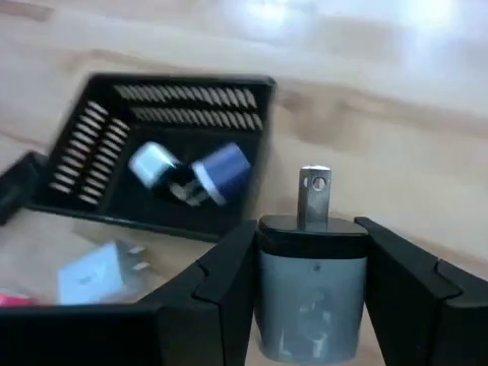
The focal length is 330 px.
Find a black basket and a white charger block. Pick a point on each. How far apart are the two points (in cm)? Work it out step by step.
Black basket: pixel (194, 113), depth ≈ 26.2 cm
White charger block: pixel (102, 279), depth ≈ 22.0 cm
Offset across the image ≈ 13.0 cm
Depth offset = 26.2 − 22.0 = 4.2 cm
Distance = √(offset across the image² + depth offset²) = √(13.0² + 4.2²) = 13.7 cm
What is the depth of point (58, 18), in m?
0.390
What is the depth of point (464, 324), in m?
0.051
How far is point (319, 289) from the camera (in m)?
0.081
